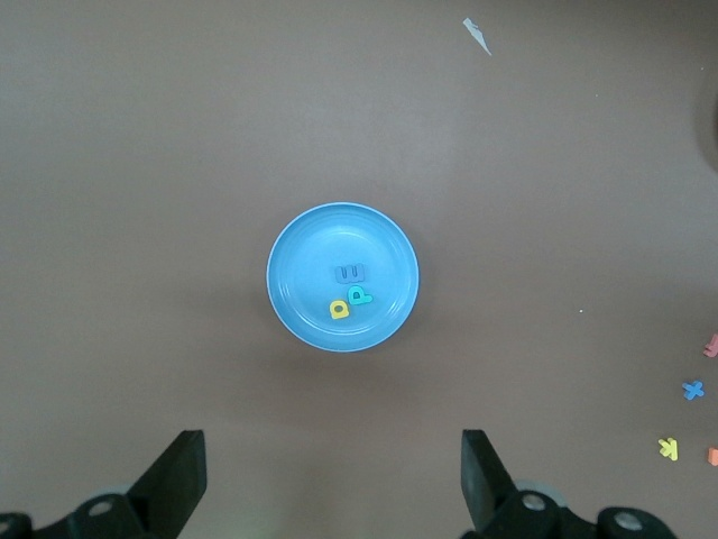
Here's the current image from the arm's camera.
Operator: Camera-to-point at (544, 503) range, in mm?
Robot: Approximately 102 mm
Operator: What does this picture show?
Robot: A blue plate holding a few small colourful letters sits on a plain grey-brown surface, with more small colourful pieces at the right and dark gripper fingers at the bottom.
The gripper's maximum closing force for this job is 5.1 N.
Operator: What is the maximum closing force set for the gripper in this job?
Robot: 5.1 N
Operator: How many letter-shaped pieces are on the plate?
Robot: Three
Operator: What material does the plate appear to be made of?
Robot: Plastic
